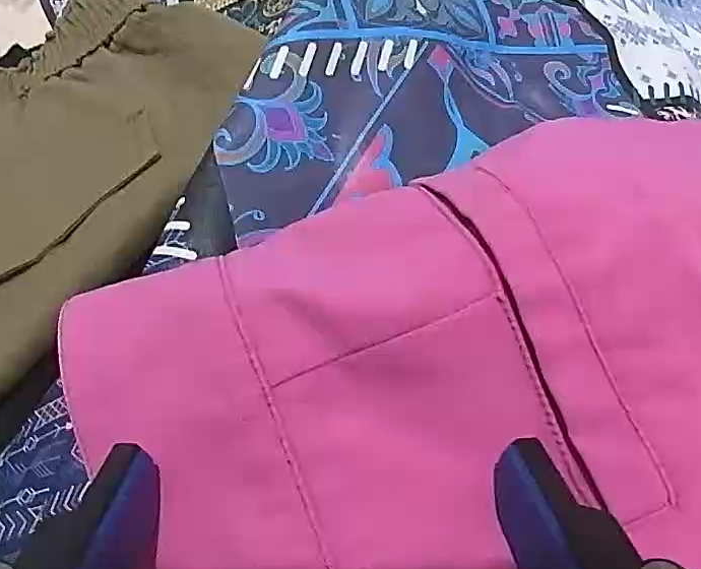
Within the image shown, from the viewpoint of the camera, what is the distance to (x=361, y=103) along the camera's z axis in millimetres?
210

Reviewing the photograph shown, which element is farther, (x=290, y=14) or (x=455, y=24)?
(x=455, y=24)

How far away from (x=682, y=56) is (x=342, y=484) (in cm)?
30.0

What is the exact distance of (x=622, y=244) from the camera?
0.442 feet

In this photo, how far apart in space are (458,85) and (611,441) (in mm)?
161

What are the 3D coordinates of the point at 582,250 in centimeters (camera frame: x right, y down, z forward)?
(5.3, -0.8, 13.5)

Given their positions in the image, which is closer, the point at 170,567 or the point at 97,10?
the point at 170,567

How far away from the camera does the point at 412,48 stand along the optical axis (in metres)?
0.22

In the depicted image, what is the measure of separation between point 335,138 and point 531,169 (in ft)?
0.24

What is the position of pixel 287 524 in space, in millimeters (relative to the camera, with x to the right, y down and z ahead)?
(-11, 43, 107)

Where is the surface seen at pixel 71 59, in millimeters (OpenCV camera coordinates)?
(-140, -115, 279)

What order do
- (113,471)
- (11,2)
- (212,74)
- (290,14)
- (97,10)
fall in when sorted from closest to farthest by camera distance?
(113,471), (290,14), (212,74), (97,10), (11,2)

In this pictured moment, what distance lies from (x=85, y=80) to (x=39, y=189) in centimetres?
6.8

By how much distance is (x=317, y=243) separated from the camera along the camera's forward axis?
145 mm

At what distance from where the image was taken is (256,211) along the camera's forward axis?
186mm

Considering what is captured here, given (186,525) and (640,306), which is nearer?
(186,525)

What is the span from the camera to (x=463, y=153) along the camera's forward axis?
22.0 centimetres

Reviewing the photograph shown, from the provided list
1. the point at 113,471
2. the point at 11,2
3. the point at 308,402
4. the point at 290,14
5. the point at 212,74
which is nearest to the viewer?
the point at 113,471

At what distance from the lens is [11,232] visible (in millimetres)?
228

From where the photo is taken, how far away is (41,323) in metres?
0.21

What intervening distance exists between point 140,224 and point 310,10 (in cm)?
9.9

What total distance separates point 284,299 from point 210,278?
0.02 metres

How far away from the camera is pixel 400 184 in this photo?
207 mm
